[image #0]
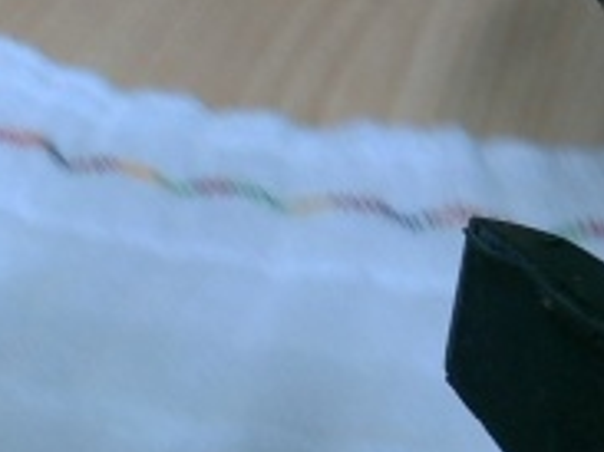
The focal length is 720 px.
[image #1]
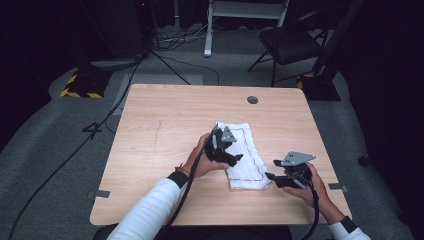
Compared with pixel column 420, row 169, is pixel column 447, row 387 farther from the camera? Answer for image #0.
no
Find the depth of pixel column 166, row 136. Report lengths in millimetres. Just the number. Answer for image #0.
216
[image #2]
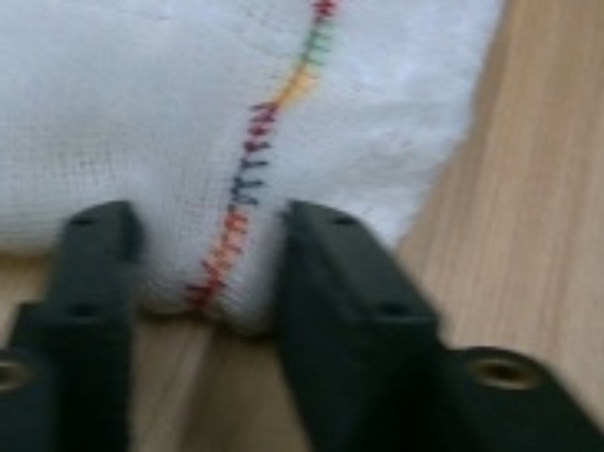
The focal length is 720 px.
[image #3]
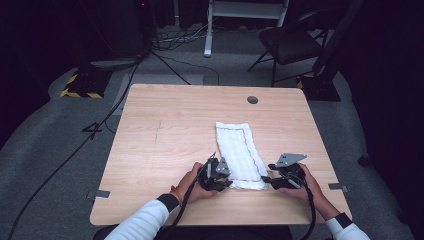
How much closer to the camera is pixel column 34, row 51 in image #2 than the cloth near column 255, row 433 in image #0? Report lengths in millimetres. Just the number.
59
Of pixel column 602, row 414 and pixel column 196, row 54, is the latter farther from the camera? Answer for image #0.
yes
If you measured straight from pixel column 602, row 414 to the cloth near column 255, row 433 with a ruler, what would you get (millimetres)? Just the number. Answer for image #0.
99
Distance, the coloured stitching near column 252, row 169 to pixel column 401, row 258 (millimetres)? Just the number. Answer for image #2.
28
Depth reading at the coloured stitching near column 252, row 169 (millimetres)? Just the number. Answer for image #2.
105
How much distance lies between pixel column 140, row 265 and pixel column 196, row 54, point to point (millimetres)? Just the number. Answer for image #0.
83
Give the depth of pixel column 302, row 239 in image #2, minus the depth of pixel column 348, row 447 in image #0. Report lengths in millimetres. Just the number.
-77
